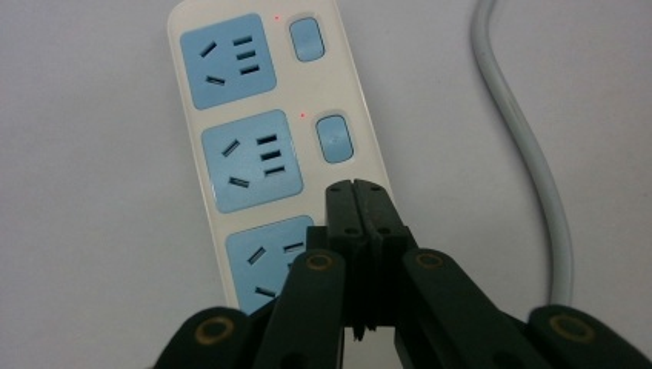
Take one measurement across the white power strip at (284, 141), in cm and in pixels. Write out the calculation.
Actual span: about 7.0 cm
Edges: (195, 162), (369, 122)
Span in the image = sqrt((369 - 195)^2 + (162 - 122)^2) = 179 px
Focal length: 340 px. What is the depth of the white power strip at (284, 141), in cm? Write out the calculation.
Distance = focal length * actual span / span in the image = 340 * 7.0 / 179 = 13.3 cm
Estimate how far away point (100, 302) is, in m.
0.155
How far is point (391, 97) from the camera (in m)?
0.160
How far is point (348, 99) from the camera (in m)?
0.130
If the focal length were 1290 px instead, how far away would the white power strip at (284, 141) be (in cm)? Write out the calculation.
Distance = focal length * actual span / span in the image = 1290 * 7.0 / 179 = 50.4 cm
